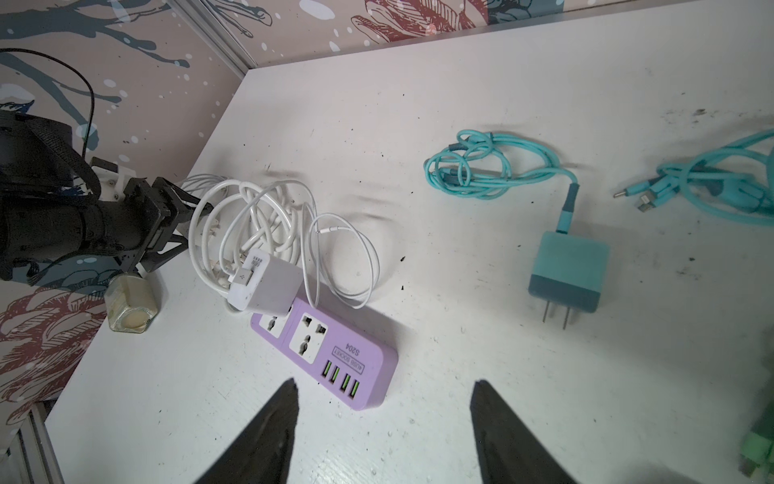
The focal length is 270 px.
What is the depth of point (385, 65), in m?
0.400
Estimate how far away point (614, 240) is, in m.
0.206
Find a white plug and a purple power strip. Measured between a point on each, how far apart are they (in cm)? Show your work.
White plug: pixel (267, 279), depth ≈ 24.0 cm
Purple power strip: pixel (350, 361), depth ≈ 22.8 cm
Difference across the image ≈ 9.8 cm
Depth difference = 24.0 − 22.8 = 1.2 cm
Distance = √(difference across the image² + depth difference²) = √(9.8² + 1.2²) = 9.9 cm
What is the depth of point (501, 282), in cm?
22.9
